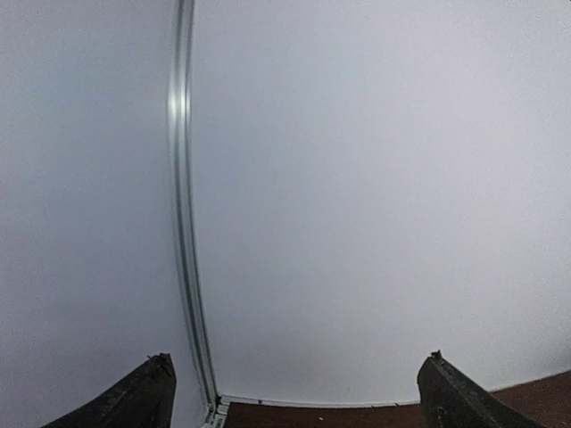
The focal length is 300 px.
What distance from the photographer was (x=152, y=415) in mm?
77

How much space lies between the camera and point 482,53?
1.318ft

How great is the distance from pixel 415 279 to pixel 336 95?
348 mm

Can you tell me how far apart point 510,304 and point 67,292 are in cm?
74.4

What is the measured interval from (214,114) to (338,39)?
0.782ft

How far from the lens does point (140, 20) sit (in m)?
0.299

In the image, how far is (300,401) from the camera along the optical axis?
0.593 metres

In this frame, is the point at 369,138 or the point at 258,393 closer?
the point at 369,138

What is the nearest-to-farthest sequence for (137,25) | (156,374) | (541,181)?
(156,374)
(137,25)
(541,181)

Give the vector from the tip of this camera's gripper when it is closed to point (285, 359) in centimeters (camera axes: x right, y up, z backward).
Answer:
(-1.7, -22.5, -47.5)

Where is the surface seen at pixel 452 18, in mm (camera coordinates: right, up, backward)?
(277, 357, -390)

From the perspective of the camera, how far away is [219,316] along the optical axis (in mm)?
555

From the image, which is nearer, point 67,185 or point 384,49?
point 67,185

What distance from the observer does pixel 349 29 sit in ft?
1.354

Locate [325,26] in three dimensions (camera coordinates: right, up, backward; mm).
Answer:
(50, 319, -413)

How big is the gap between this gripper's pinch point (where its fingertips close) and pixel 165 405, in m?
0.047

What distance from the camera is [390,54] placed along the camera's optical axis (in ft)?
1.375

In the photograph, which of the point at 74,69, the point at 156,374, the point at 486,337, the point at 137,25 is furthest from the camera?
the point at 486,337

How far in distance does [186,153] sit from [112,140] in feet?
0.612

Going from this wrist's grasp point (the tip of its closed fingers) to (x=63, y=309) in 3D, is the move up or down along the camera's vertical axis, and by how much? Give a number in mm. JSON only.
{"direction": "down", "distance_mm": 28}

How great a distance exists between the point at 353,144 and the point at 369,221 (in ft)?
0.430

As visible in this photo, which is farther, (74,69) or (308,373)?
(308,373)

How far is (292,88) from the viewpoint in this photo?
0.447m

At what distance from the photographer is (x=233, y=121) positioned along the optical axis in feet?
1.529

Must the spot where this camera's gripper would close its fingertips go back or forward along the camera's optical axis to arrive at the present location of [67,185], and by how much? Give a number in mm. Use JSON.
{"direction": "forward", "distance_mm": 130}

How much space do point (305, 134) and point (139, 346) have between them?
40.2 cm

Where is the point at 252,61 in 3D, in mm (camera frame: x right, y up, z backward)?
(-67, 263, -439)
